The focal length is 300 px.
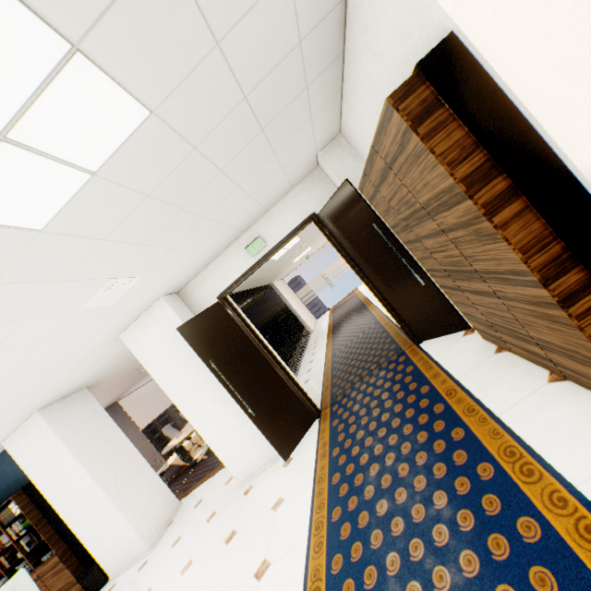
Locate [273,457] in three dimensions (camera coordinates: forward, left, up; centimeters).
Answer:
(445, 33, -244)

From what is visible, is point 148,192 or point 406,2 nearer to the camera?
point 406,2

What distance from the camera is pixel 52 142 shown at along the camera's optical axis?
140 cm

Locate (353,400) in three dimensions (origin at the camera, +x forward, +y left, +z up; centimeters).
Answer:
(434, -85, -154)

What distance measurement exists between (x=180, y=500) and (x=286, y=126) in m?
7.13

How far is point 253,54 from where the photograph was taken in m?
1.79

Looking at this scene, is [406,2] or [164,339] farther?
[164,339]

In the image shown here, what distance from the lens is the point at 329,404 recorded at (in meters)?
4.84

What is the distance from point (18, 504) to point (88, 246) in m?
5.91

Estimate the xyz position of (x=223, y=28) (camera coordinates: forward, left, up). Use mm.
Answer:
(1519, 368, 1374)

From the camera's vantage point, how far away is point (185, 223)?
9.83ft

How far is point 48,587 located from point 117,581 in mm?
1554

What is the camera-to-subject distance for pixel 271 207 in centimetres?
450

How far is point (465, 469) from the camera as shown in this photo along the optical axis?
2076 mm

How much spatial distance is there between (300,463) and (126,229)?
3.42m

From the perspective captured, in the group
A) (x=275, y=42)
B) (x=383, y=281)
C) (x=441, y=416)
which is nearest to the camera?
(x=275, y=42)

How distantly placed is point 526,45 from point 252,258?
3.79m

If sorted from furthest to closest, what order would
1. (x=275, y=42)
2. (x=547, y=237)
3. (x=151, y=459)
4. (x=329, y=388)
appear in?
(x=151, y=459)
(x=329, y=388)
(x=275, y=42)
(x=547, y=237)

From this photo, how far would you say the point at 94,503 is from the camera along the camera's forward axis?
4.94 metres

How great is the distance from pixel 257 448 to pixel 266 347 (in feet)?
4.94

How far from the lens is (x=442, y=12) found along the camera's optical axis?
1.44m

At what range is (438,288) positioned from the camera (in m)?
3.72

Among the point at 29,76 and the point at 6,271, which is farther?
the point at 6,271
